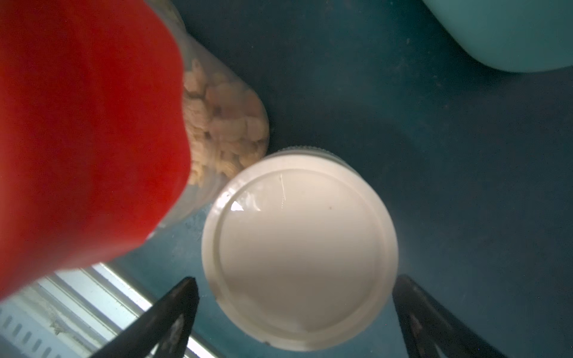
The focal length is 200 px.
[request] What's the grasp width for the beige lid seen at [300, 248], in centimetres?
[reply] 7.7 centimetres
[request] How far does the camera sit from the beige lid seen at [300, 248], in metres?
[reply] 0.080 metres
